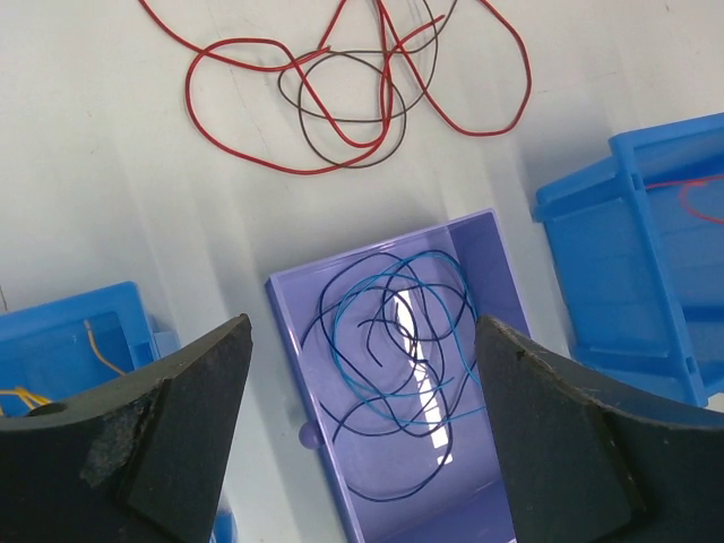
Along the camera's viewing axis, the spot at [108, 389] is 87 mm out.
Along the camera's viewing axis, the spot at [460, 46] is 412 mm out.
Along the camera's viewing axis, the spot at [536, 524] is 97 mm out.
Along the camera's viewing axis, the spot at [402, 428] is 352 mm out.
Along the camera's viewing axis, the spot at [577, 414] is 78 mm out.
